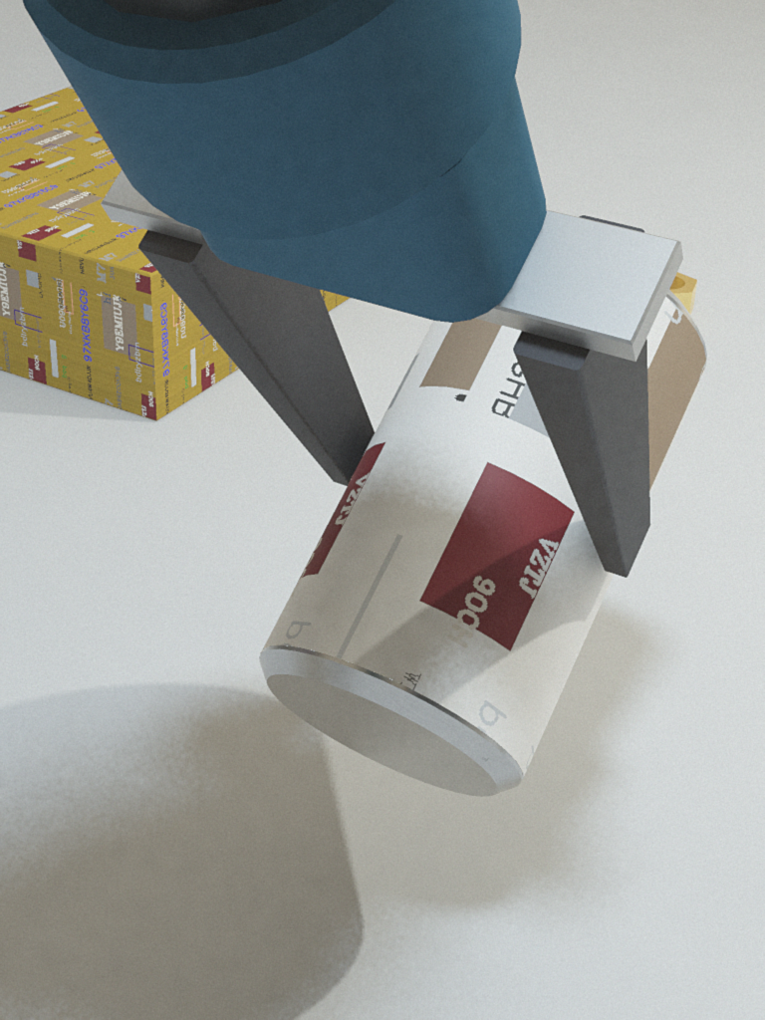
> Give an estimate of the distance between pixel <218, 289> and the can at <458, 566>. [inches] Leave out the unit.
3.2
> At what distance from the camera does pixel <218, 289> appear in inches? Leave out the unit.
12.3
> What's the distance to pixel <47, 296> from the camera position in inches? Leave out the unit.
23.8
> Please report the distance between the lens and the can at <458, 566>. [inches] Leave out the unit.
13.7
